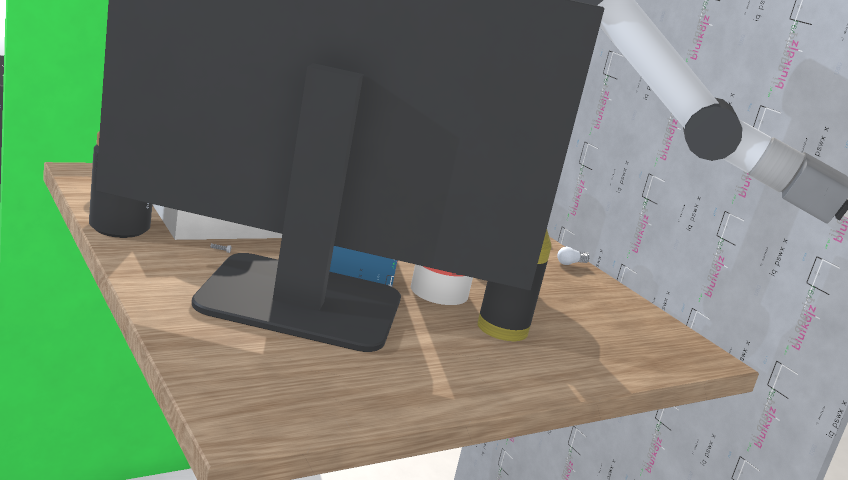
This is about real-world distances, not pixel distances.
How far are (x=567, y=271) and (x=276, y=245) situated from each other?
1.401 feet

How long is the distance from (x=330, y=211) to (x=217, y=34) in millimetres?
222

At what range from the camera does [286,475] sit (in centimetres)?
78.1

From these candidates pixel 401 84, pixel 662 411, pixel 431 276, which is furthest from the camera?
pixel 662 411

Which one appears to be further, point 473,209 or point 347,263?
point 347,263

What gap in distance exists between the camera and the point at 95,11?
156.5 centimetres

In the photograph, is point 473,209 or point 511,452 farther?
point 511,452

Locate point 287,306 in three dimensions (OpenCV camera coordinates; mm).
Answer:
(-154, 75, 1009)

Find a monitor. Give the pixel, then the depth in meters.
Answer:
(346, 140), 0.943 meters

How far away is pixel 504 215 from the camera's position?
97.7cm

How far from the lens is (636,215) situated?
158.0 cm

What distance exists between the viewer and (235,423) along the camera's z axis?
0.799 meters

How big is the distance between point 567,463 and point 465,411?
3.060 ft

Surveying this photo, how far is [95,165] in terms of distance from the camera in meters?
1.087

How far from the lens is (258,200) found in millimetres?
1006

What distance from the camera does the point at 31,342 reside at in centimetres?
175.3

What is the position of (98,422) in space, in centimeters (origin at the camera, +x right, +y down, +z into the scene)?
(-69.4, 38.9, 190.2)

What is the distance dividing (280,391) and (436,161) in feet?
0.970
